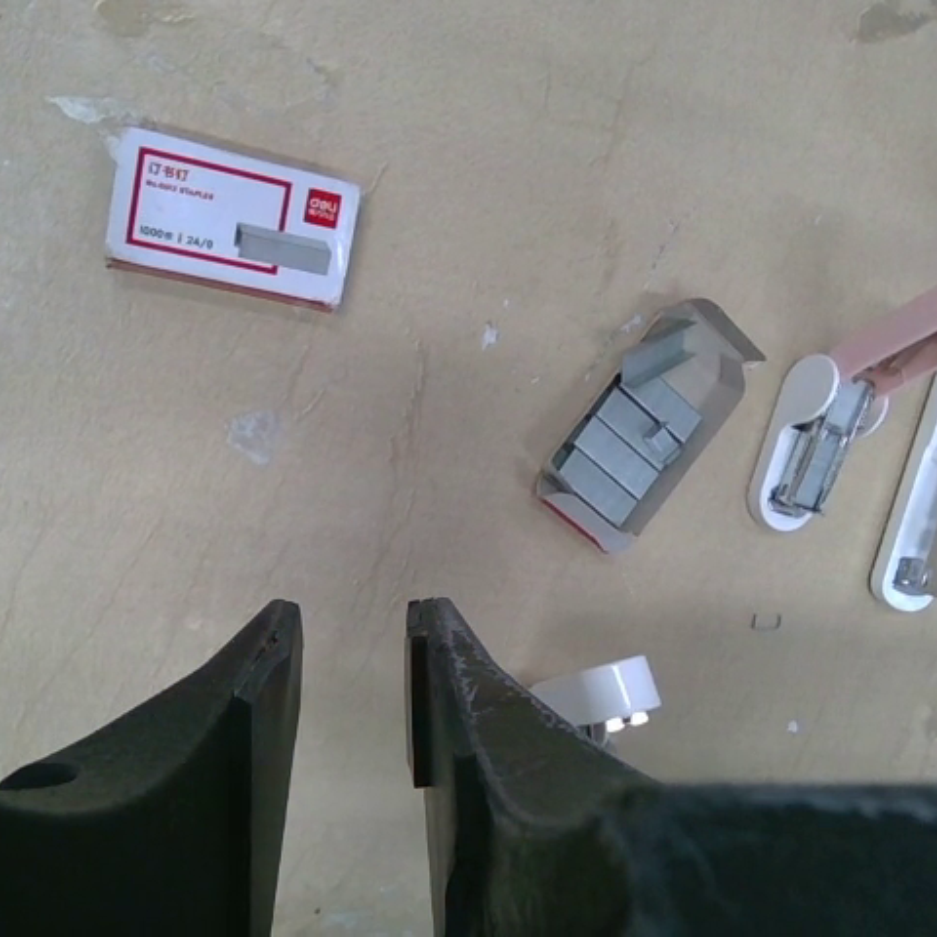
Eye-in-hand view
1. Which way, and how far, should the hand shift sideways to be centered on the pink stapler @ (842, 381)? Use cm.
16.2 centimeters right
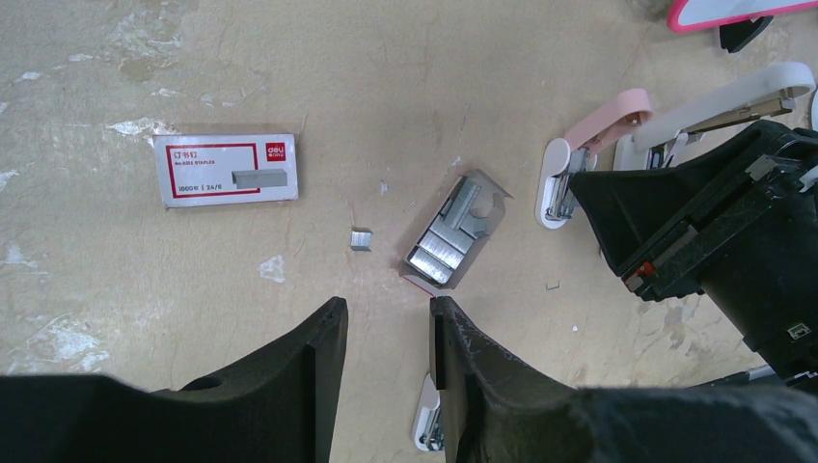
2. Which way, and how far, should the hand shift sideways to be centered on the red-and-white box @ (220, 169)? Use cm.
9.5 centimeters left
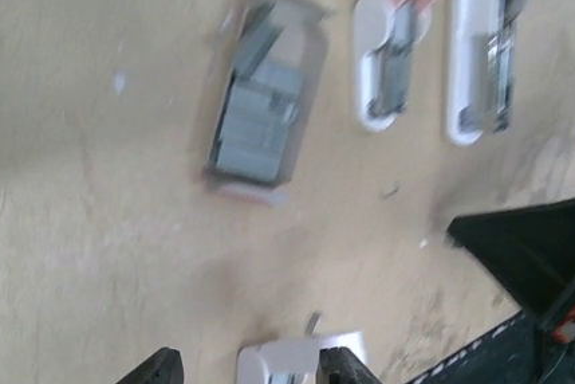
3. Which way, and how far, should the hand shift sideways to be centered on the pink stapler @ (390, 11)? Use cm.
5.5 centimeters right
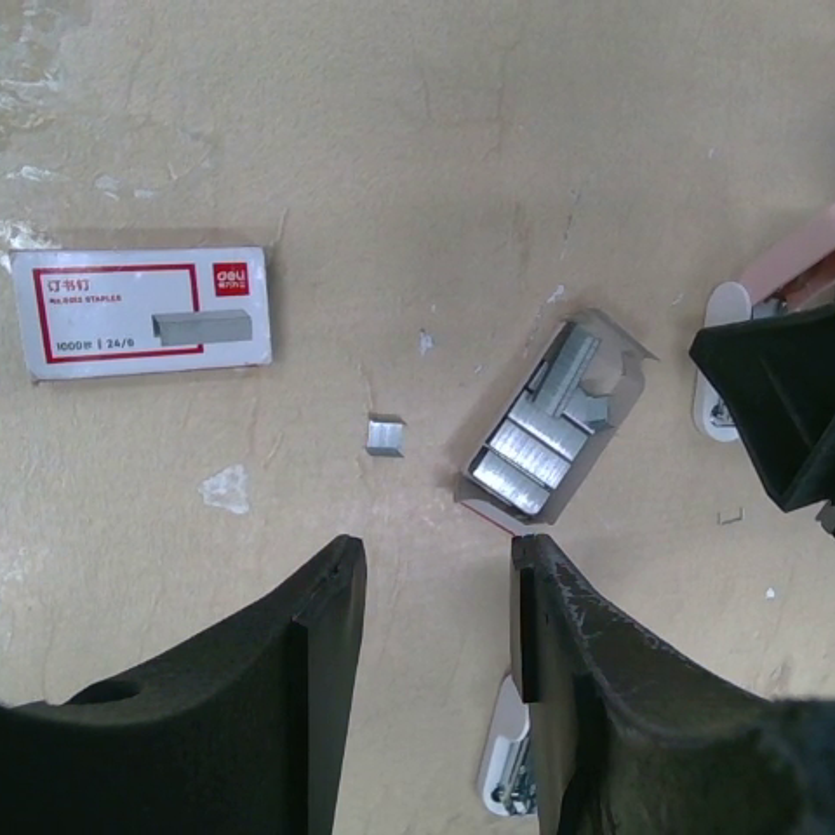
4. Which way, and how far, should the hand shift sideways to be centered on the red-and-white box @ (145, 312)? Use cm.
9.2 centimeters left
